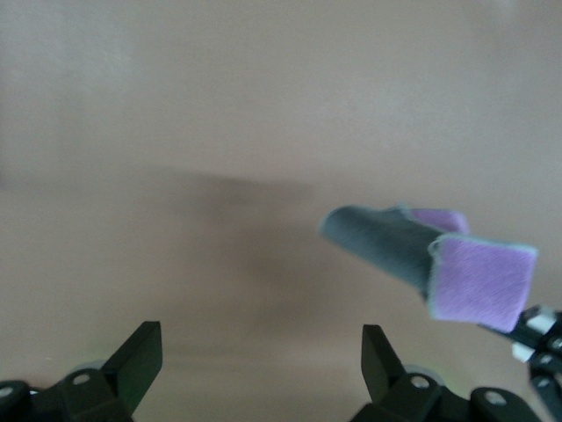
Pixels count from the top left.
pixel (132, 317) depth (from camera):
59.3 cm
depth of pixel (331, 98):
55.8 cm
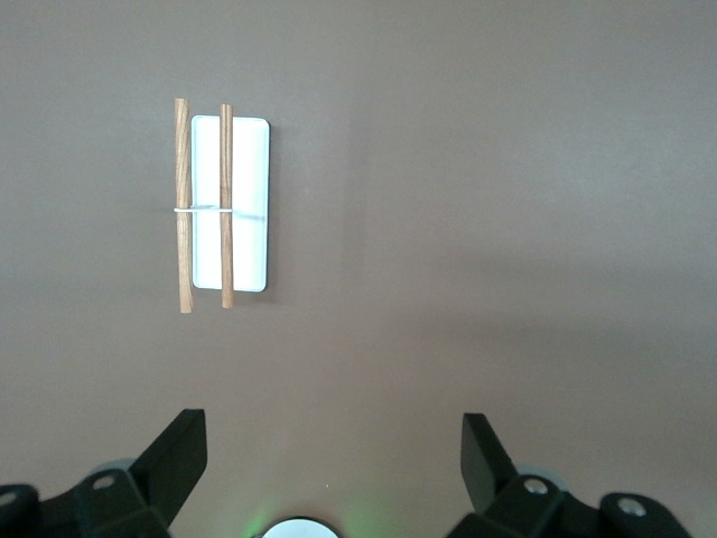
pixel (173, 107) depth (from camera):
58.6 cm
depth of pixel (670, 432):
65.2 cm
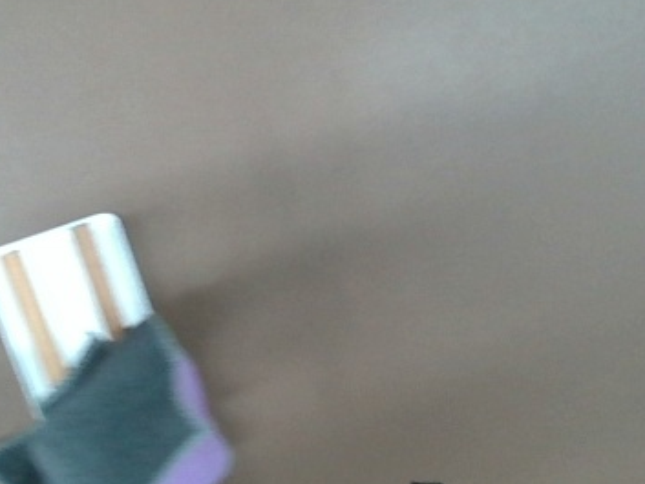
pixel (497, 234) depth (from camera):
63.1 cm
depth of pixel (430, 6):
59.8 cm
